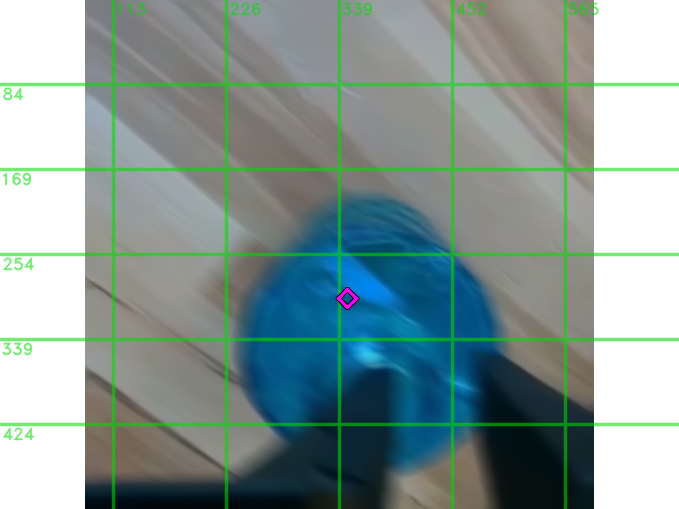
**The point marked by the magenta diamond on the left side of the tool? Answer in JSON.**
{"answer": true}

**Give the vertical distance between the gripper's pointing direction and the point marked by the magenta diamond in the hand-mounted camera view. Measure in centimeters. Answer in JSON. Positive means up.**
{"up_cm": 1.2}

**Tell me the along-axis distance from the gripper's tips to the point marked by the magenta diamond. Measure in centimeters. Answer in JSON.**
{"answer_cm": 1.1}

